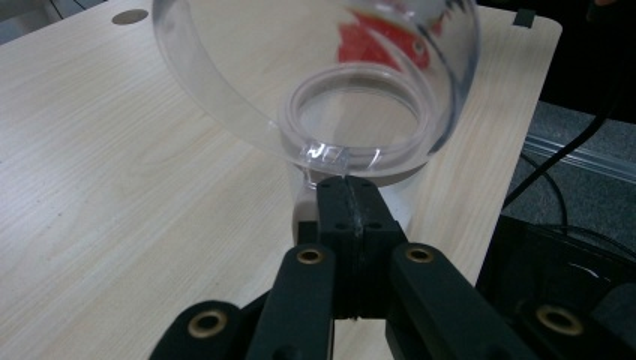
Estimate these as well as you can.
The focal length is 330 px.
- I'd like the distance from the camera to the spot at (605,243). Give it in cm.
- 89.7cm
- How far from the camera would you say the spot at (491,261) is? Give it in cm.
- 38.9cm
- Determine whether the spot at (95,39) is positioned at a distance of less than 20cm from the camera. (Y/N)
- N
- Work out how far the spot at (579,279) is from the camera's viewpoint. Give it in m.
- 0.371m
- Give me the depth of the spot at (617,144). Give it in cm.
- 109.9cm
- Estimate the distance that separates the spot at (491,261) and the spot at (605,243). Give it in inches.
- 30.8in
